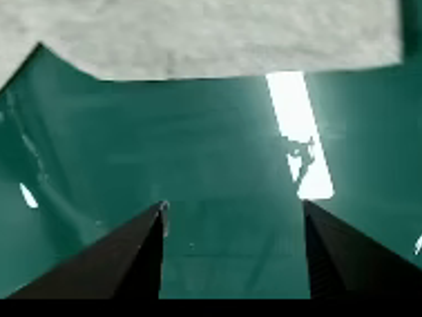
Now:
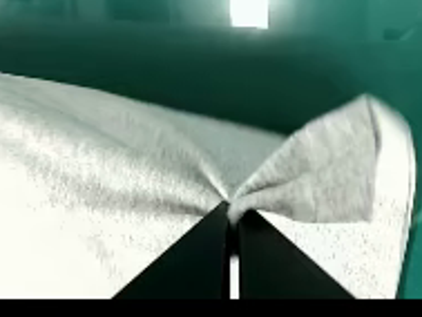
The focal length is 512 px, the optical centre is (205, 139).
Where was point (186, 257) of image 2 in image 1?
on the gripper
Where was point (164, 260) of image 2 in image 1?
on the gripper
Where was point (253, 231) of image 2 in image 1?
on the gripper
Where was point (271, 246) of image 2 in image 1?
on the gripper
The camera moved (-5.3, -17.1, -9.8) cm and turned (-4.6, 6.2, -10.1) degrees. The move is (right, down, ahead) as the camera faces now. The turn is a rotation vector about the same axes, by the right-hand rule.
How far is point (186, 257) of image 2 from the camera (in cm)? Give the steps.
Same point in image 1: it moves with the camera, so can't triangulate
Depth by eye ≈ 12.3 cm
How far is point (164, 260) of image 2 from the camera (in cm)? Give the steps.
Same point in image 1: it moves with the camera, so can't triangulate
Depth by eye ≈ 12.3 cm
